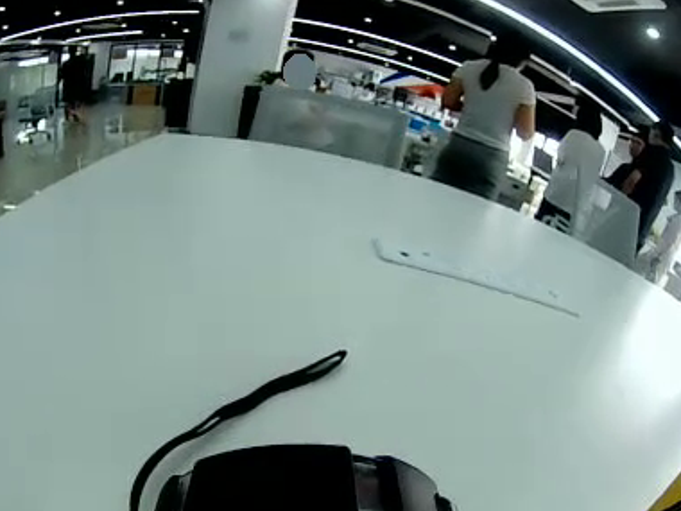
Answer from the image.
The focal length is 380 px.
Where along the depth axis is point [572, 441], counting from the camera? Its depth is about 21.1cm.
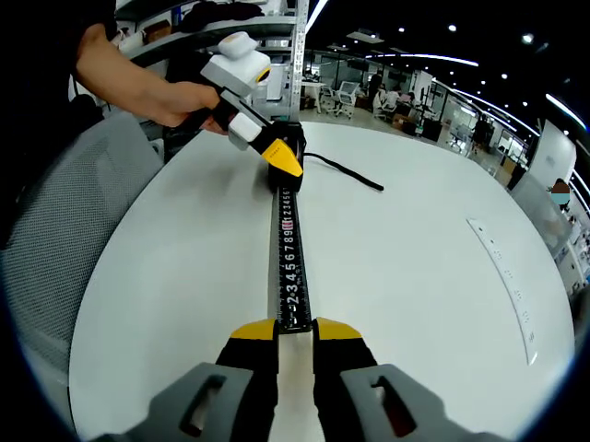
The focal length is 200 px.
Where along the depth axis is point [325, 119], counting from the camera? Its depth is about 344.7cm.
